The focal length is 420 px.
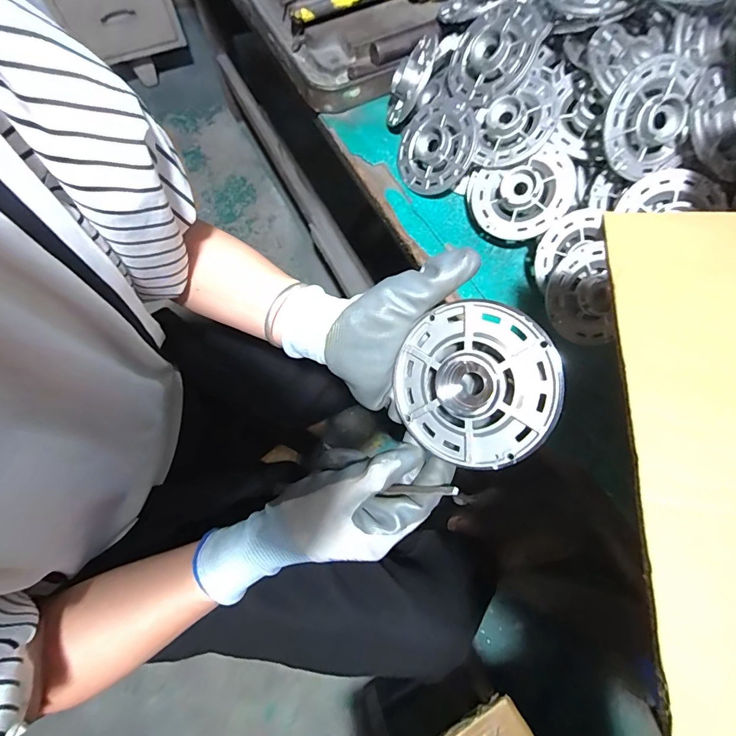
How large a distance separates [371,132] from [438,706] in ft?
3.362

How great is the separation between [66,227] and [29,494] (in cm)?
15.1

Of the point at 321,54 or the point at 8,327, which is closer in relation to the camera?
the point at 8,327

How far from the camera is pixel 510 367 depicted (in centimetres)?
26.2

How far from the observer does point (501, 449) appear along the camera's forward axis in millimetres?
271

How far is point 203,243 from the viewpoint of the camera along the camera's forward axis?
352 millimetres

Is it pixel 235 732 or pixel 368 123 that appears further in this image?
pixel 235 732

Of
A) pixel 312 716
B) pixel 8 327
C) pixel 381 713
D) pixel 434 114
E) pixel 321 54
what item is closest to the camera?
pixel 8 327

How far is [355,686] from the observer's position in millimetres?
944

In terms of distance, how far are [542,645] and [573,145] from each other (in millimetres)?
1092

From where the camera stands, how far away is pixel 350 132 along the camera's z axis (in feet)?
1.956

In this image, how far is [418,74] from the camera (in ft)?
1.741

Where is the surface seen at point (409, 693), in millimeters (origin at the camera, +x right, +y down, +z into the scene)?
(83, 662, 843)

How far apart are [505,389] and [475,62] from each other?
1.453 feet

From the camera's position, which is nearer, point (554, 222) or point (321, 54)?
point (554, 222)

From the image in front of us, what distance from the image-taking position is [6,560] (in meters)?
0.221

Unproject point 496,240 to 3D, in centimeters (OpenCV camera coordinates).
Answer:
(16.2, -16.0, 52.3)

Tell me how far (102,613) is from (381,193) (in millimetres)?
521

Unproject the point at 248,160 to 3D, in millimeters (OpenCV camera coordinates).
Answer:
(-417, -725, 1453)

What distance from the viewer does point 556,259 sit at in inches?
18.63

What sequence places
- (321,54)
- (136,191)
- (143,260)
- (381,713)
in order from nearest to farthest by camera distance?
(136,191)
(143,260)
(321,54)
(381,713)

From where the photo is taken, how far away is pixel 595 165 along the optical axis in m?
0.473

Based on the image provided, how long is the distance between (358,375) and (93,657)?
0.816 feet
